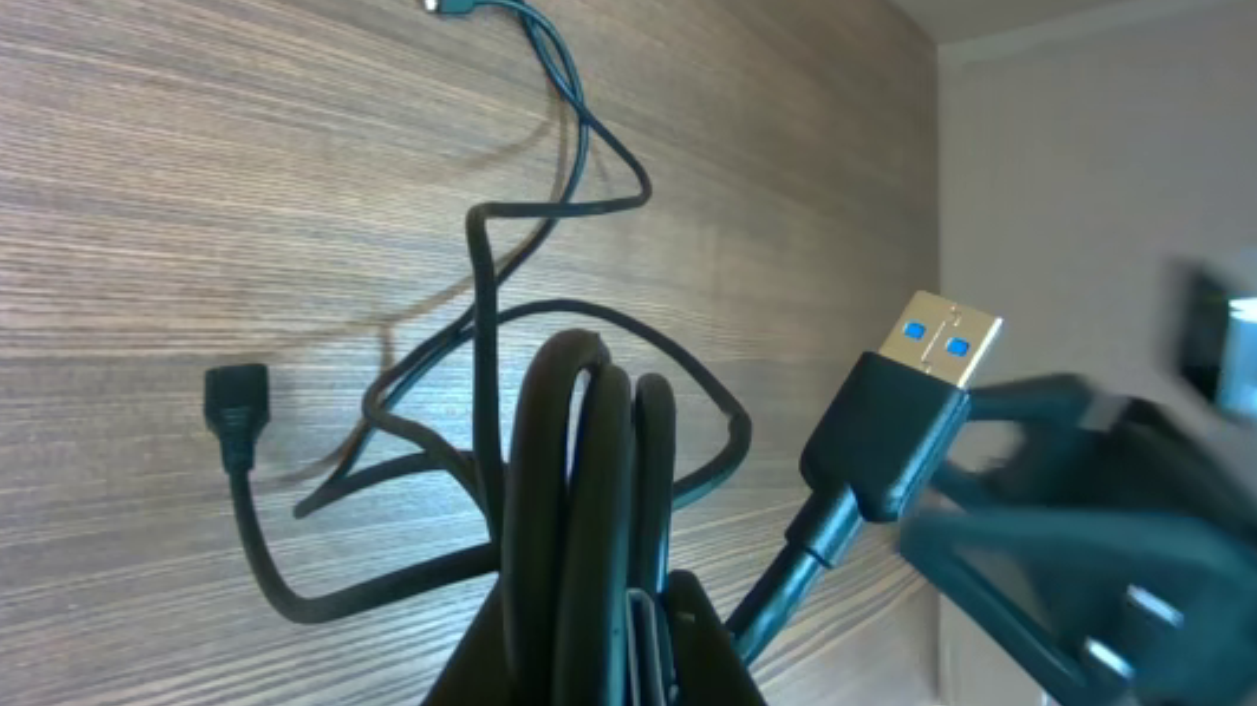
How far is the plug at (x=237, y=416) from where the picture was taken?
~313 millimetres
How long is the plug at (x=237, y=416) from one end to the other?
~45 millimetres
